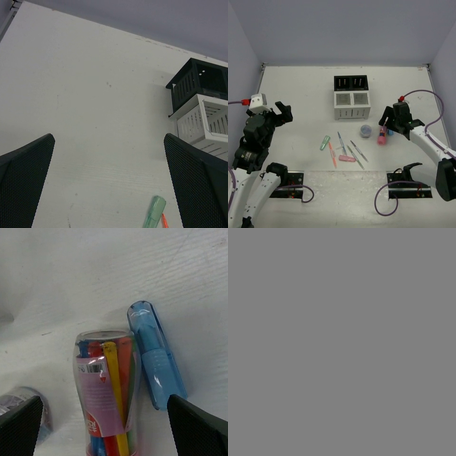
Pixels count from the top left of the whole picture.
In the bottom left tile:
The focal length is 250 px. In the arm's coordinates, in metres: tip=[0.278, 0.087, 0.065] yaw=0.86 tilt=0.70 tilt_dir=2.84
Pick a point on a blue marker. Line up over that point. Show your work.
Blue marker: pixel (155, 363)
Where the gripper would land: (111, 389)
Error right in the image: about 0.023 m
Error up in the image: about 0.012 m
Image right, in the arm's axes = (cos(yaw), sin(yaw)) = (cos(0.86), sin(0.86)) = (0.652, 0.758)
Image up, in the arm's axes = (-sin(yaw), cos(yaw)) = (-0.758, 0.652)
Move = error right * image right + error up * image up = 0.023 * (0.652, 0.758) + 0.012 * (-0.758, 0.652) = (0.006, 0.025) m
Goal = tip + move = (0.278, 0.087) + (0.006, 0.025) = (0.284, 0.112) m
Distance to move = sqrt(0.006^2 + 0.025^2) = 0.026 m
Lined up before the move (within 0.02 m)? 0.026 >= 0.02, so no
